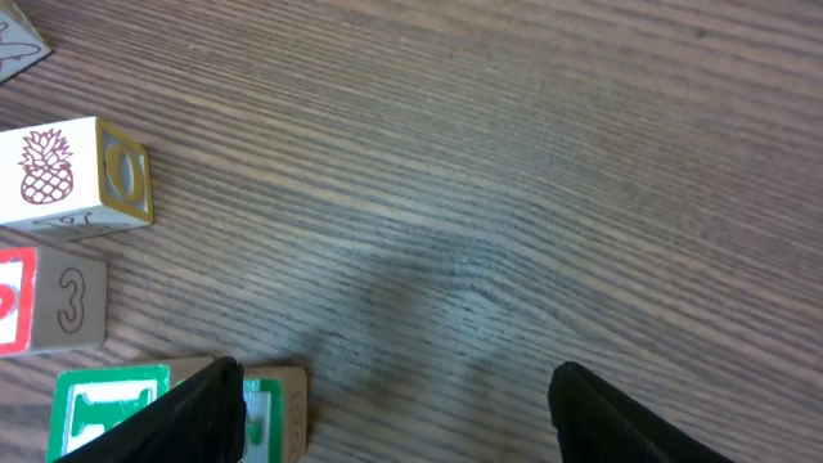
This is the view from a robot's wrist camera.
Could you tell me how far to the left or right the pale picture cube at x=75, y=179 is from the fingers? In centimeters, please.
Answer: 9.9 to the left
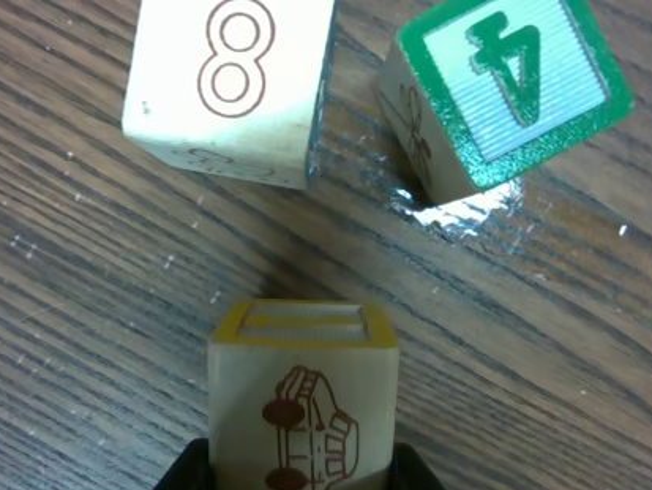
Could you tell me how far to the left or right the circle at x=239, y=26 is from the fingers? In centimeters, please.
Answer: 1.2 to the left
